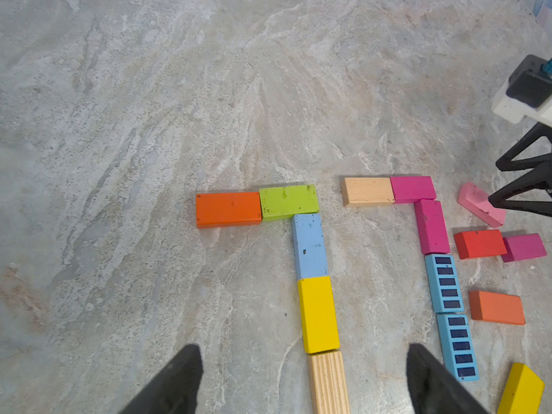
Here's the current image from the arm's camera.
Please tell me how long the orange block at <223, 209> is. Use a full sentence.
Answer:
End to end, the orange block at <223, 209> spans about 6.0 cm.
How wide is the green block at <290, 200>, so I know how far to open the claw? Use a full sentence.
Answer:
From the image, the width of the green block at <290, 200> is estimated at 3.1 cm.
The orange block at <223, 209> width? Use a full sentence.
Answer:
Side to side, the width of the orange block at <223, 209> is about 3.1 cm.
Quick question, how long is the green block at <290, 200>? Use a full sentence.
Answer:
Along its longest axis, the green block at <290, 200> measures 5.9 cm.
